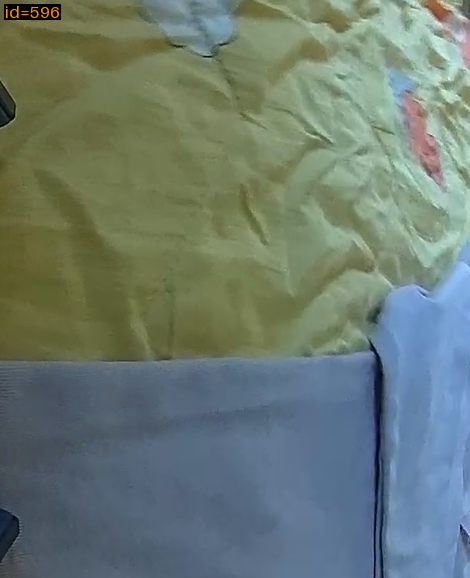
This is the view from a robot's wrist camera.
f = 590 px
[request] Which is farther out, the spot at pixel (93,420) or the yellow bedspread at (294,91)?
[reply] the yellow bedspread at (294,91)
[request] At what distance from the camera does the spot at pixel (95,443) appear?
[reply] 15.9 centimetres
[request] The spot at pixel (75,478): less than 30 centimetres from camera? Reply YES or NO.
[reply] YES
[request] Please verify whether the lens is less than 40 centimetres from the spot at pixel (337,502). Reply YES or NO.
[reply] YES
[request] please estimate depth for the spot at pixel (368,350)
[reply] 28.8 centimetres
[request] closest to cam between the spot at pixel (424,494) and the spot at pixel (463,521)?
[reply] the spot at pixel (424,494)
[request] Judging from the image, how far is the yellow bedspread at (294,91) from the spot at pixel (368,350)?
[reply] 13.0 centimetres
